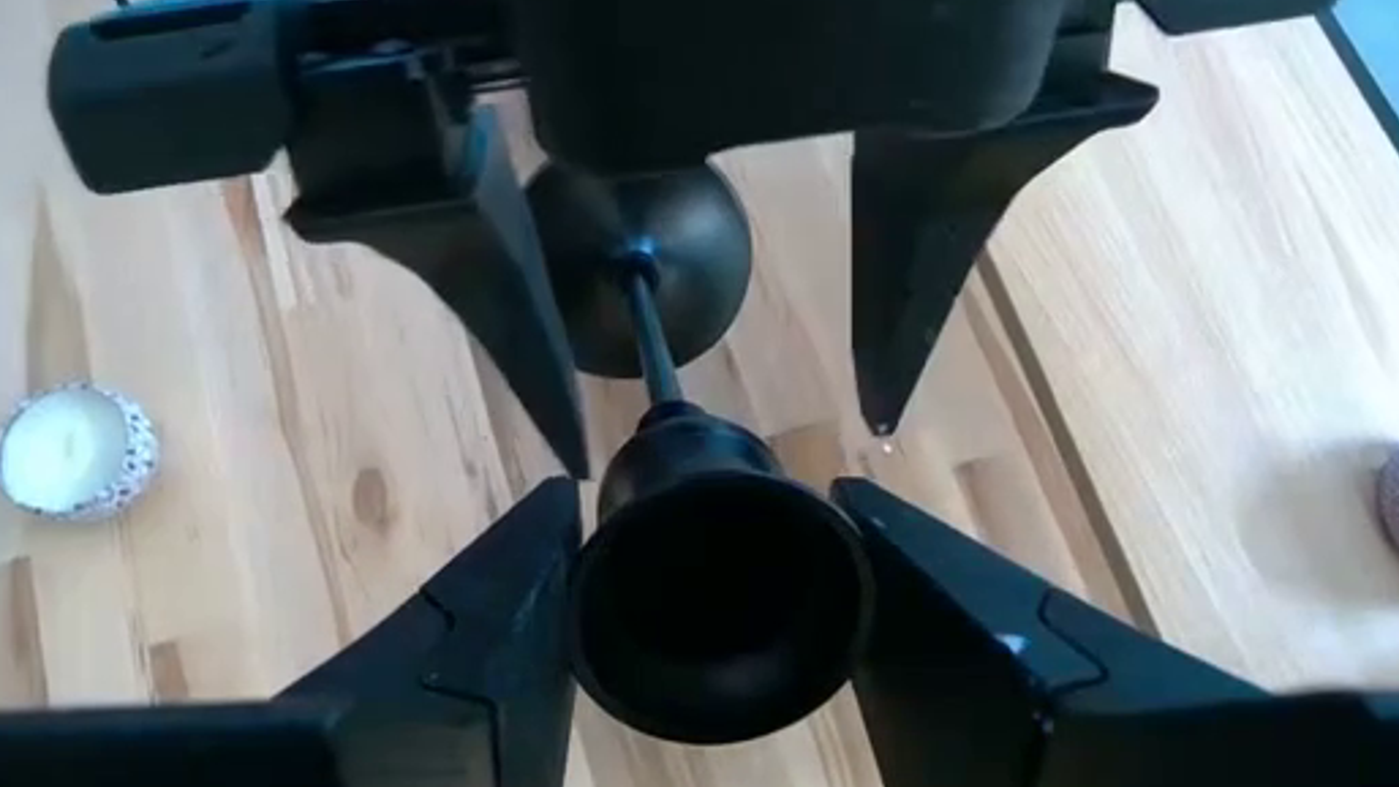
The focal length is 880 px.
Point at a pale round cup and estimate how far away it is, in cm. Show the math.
Position in the image: (77, 442)
Edges: (8, 419), (145, 487)
Span in pixels = sqrt((145 - 8)^2 + (487 - 419)^2) = 153 px
True span: about 6.8 cm
Distance from the camera = focal length * true span / span in pixels = 880 * 6.8 / 153 = 39.1 cm
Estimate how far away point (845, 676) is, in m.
0.093
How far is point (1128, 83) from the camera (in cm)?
13.6
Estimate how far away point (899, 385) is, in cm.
17.5
